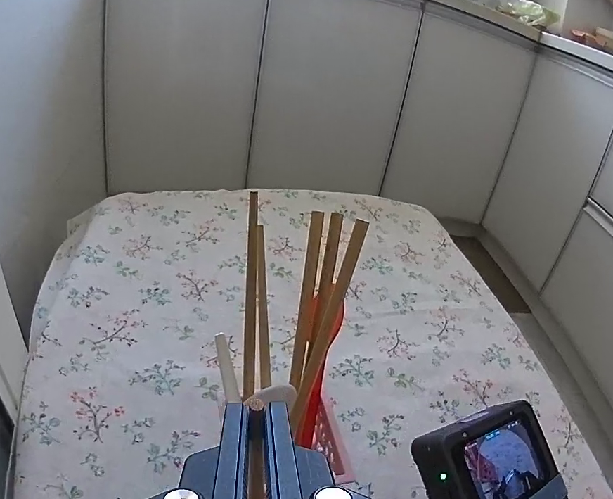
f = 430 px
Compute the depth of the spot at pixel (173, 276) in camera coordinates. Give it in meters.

0.529 meters.

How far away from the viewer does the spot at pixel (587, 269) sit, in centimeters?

95.4 centimeters.

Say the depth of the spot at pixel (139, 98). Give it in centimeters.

103.5 centimeters.

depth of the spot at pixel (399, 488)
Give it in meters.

0.340 meters.

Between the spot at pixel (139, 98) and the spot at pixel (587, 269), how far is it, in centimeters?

123.9 centimeters.

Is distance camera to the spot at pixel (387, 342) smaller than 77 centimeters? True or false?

True.

